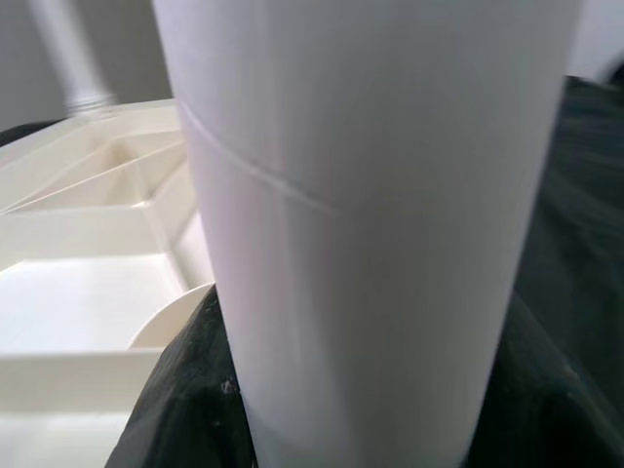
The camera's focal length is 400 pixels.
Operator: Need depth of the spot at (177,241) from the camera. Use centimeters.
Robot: About 26.4 cm
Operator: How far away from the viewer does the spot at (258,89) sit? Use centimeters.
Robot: About 4.5 cm
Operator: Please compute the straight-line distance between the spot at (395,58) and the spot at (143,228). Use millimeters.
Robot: About 252 mm
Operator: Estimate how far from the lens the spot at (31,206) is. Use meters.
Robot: About 0.304 m
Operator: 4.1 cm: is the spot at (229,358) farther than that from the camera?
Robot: Yes
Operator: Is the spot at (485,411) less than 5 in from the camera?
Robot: Yes
